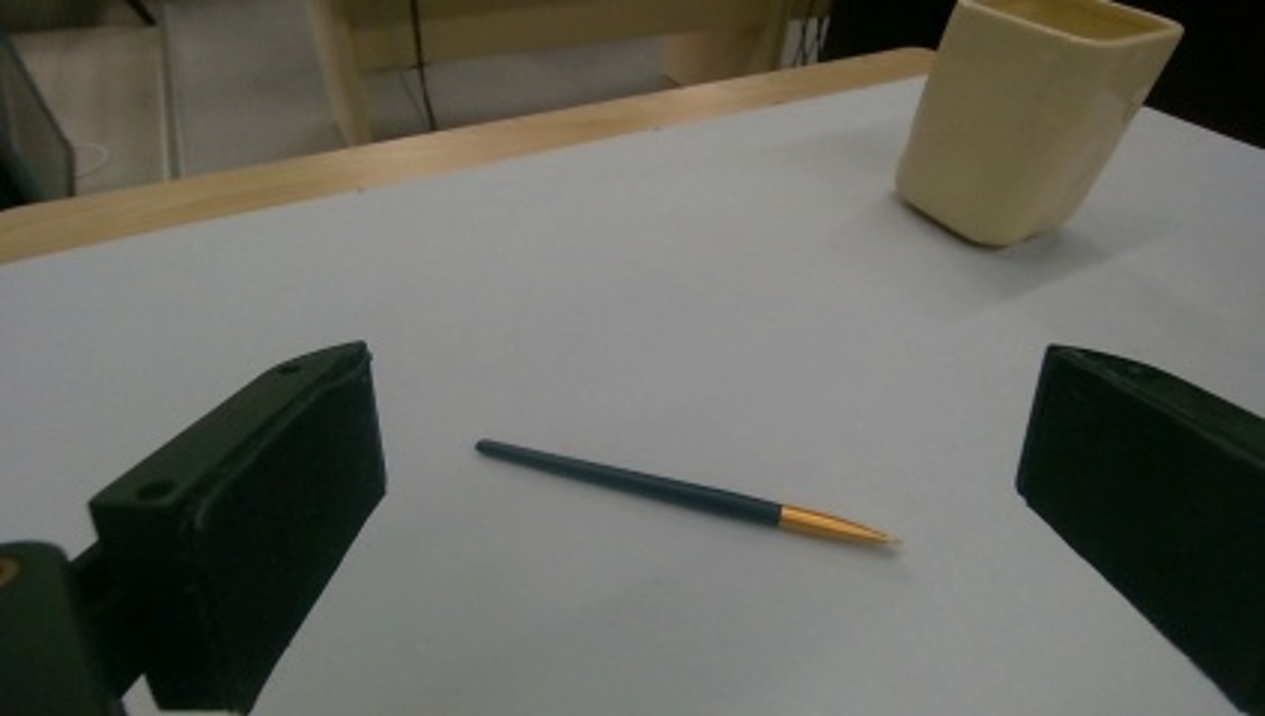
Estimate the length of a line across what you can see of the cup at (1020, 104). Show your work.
Real size ≈ 10.0 cm
Endpoints: (935, 62), (1111, 150)
Size in pixels = √((1111 − 935)² + (150 − 62)²) = 197 px
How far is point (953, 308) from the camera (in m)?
0.320
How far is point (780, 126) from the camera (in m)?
0.462
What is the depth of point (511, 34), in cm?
152.5
